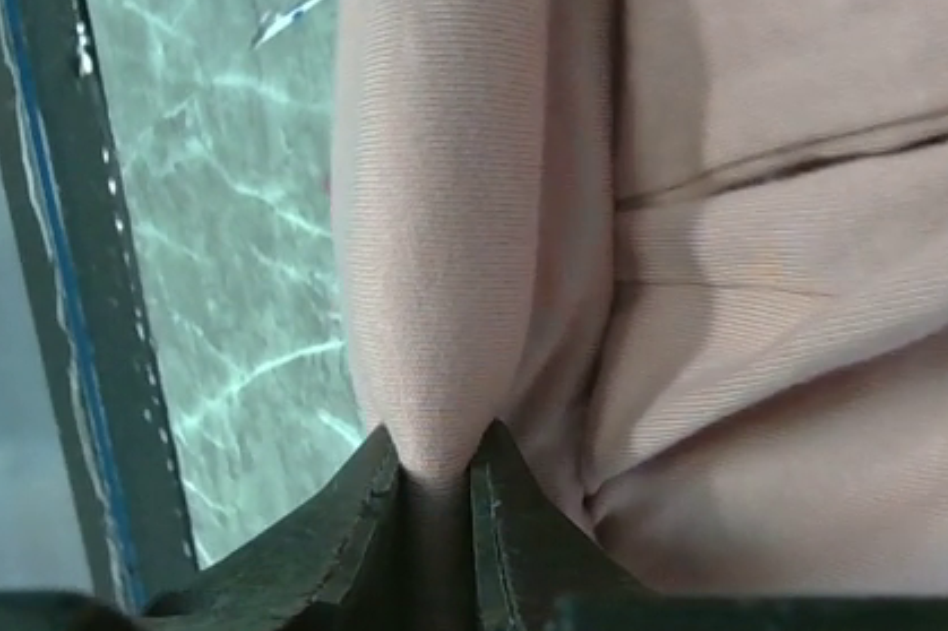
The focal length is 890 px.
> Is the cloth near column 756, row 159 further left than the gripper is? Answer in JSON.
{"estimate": false}
